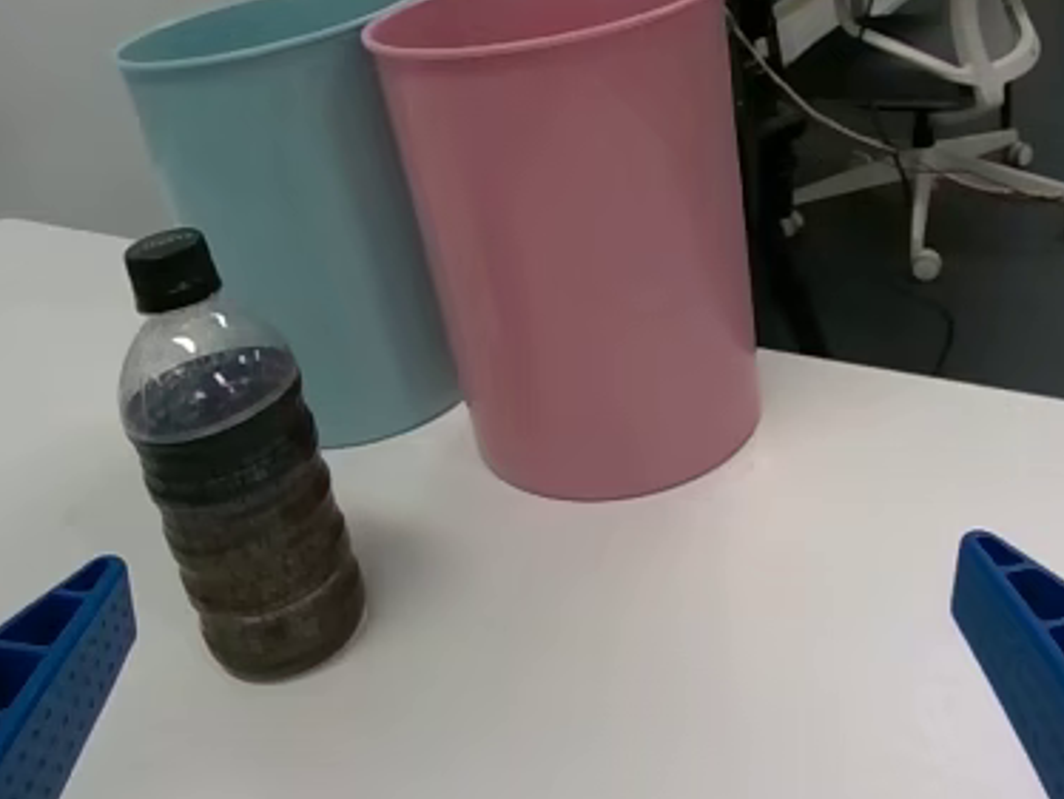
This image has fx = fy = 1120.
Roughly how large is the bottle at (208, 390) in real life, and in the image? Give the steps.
Actual size: about 18.4 cm
Edges: (156, 234), (301, 668)
Size in pixels = sqrt((301 - 156)^2 + (668 - 234)^2) = 458 px
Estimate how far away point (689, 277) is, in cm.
48.5
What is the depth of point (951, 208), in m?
2.65
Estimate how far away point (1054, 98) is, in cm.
317.2
